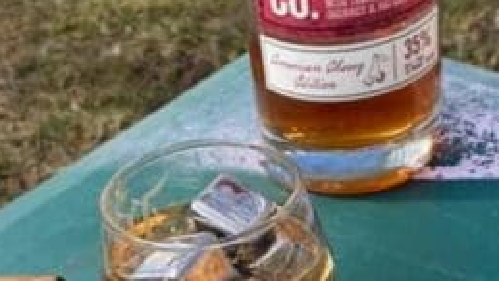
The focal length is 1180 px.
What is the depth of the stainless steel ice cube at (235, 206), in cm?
63.9
